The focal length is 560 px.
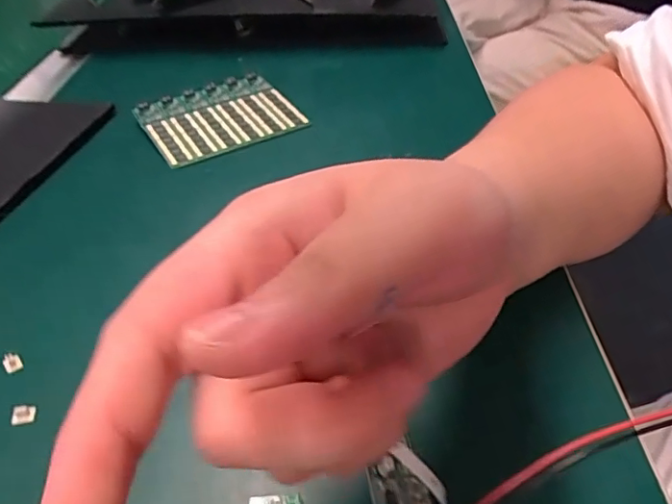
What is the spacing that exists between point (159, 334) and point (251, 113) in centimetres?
32.1

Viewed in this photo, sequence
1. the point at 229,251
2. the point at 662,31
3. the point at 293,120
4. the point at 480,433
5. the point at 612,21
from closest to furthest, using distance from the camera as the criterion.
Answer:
the point at 229,251, the point at 480,433, the point at 662,31, the point at 293,120, the point at 612,21

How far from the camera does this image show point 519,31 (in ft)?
3.088

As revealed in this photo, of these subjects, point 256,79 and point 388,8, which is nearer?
point 256,79

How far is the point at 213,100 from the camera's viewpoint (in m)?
0.423

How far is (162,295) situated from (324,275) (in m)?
0.034

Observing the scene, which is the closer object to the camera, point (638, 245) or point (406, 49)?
point (638, 245)

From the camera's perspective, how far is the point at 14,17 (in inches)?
51.88

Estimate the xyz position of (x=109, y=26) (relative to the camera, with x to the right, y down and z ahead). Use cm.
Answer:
(-20.2, -20.1, 49.7)

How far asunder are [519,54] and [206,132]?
28.48 inches

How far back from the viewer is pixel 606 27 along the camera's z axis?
857 mm

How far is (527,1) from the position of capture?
3.142 feet

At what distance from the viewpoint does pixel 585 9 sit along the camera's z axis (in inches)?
34.15

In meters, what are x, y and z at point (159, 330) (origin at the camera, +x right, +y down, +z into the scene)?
(-0.034, 0.015, 0.108)

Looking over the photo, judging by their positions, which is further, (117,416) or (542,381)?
(542,381)

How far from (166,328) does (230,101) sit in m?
0.330

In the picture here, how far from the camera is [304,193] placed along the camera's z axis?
0.424 feet

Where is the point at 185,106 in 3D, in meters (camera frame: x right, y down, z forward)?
(-0.111, -0.107, 0.410)

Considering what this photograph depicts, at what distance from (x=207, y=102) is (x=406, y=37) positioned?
0.197m

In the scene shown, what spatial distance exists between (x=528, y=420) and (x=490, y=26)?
0.880 meters

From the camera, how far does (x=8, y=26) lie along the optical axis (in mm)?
1333

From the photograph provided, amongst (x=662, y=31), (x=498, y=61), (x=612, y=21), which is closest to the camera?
(x=662, y=31)

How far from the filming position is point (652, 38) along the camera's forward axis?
0.265 meters
